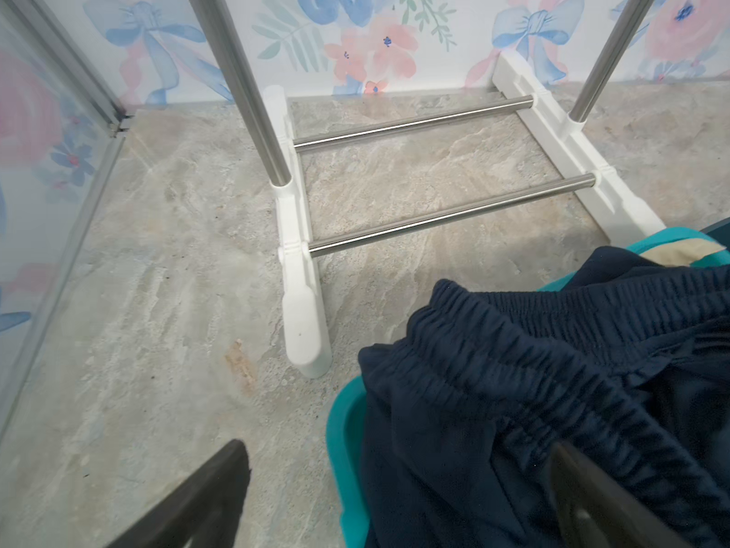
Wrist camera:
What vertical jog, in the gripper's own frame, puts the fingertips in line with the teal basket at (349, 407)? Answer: Down by 6.6 cm
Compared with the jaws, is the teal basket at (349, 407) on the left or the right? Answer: Left
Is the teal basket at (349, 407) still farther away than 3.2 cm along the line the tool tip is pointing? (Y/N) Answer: Y
